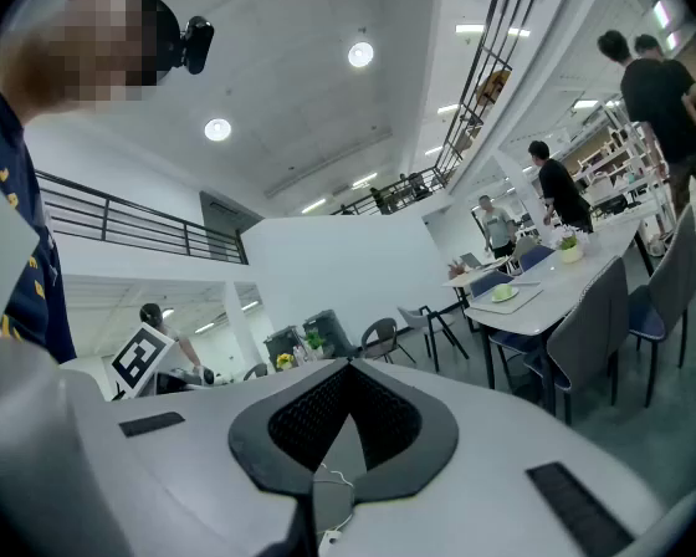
In this image, the depth of the spot at 315,282 is roughly 3.67 meters.
Of the spot at 291,311 and the vegetable @ 505,295, the one farther from the camera is the spot at 291,311.
The camera is separated from the spot at 352,292 by 3.57 meters.
The spot at 256,124 has a depth from the camera of 3.13 meters.
Between the spot at 438,301 and the spot at 262,327, the one that lies farther from the camera is the spot at 262,327.
The spot at 334,139 is at a depth of 4.53 meters.
